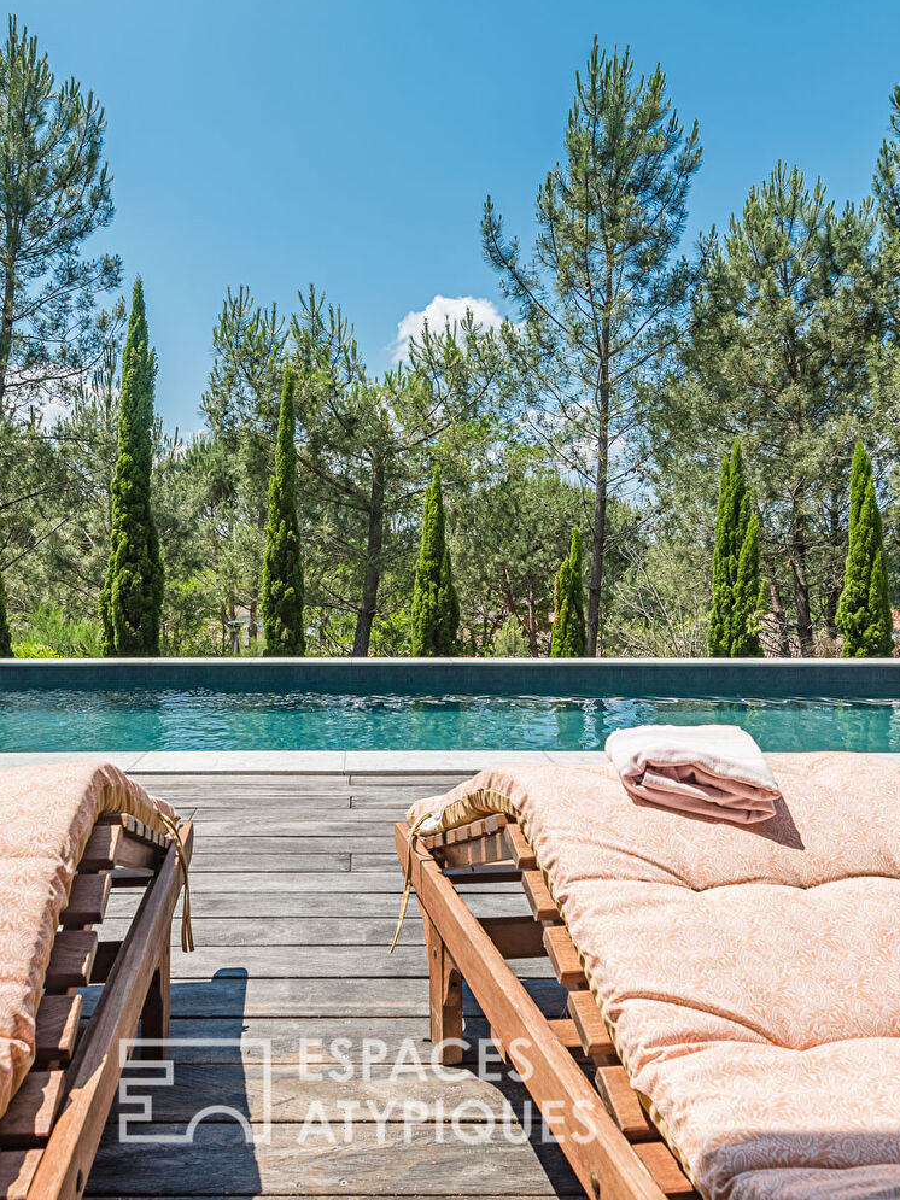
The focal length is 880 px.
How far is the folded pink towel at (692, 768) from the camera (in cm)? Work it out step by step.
Edges: (618, 773), (773, 774)
Real size ≈ 31.1 cm
Apparent size = √((773 - 618)² + (774 - 773)²) = 155 px
Depth = focal length × real size / apparent size = 880 × 31.1 / 155 = 176.6 cm
